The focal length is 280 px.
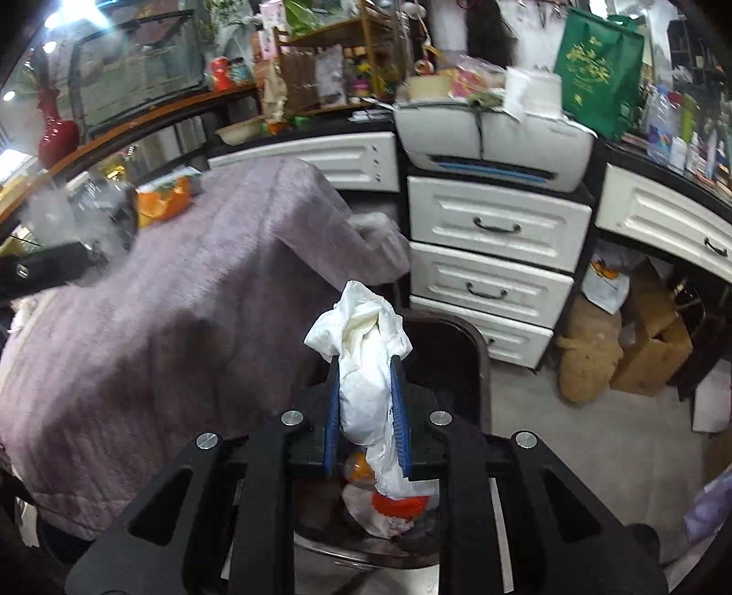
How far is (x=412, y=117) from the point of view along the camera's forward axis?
483 millimetres

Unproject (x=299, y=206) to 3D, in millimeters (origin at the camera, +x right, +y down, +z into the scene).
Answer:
(-71, -94, 278)

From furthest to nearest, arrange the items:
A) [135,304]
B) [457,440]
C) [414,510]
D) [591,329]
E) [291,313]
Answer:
[591,329], [414,510], [291,313], [135,304], [457,440]

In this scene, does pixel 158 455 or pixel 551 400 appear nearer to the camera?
pixel 158 455

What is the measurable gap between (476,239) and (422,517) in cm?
59.3

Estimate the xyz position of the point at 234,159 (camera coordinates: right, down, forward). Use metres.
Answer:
(-0.466, -0.477, 0.821)

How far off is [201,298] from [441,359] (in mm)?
319

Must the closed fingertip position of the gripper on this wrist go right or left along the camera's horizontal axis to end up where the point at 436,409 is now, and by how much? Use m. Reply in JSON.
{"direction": "right", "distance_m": 0.022}

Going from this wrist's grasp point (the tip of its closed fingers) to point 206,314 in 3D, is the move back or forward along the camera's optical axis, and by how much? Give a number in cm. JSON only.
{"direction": "forward", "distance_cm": 4.6}

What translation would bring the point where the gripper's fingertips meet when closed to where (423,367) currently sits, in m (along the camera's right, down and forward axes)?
(0.083, 0.070, 0.281)

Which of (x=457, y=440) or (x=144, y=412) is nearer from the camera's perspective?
(x=457, y=440)

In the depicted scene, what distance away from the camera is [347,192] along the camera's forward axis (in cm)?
75.3

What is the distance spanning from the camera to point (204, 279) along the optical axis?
18.9 cm

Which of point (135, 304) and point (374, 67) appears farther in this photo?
point (374, 67)

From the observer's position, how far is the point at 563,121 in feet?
1.144

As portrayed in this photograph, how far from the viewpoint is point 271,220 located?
25.0cm

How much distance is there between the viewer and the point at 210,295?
0.591ft

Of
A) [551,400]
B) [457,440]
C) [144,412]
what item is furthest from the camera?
[551,400]

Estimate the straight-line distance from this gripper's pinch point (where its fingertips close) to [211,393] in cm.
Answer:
15.6

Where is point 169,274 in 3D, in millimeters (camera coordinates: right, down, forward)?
(-178, -20, 207)

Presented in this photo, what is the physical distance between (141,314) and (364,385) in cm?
18.6

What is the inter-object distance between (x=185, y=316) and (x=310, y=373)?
17.9cm

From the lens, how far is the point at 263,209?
0.918ft

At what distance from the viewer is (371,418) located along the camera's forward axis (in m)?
0.111

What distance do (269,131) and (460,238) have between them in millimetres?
671

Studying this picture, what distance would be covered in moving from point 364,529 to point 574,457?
649 millimetres

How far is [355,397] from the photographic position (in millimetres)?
109
